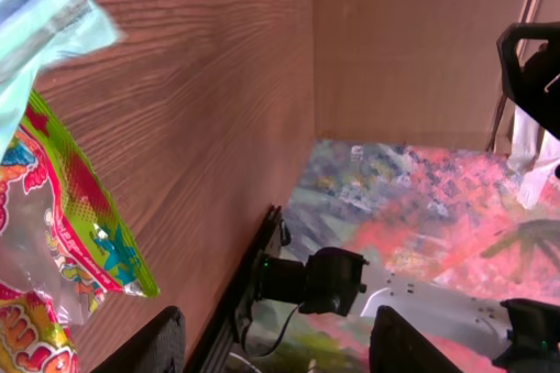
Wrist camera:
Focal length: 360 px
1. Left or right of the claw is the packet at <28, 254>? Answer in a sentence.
Relative to the gripper, the packet at <28, 254> is on the left.
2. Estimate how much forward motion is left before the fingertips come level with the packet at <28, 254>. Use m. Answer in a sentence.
Projected onto the approach axis, the distance from the fingertips to the packet at <28, 254> comes to 0.057 m.
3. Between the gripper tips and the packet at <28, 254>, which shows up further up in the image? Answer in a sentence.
The packet at <28, 254> is further up in the image.
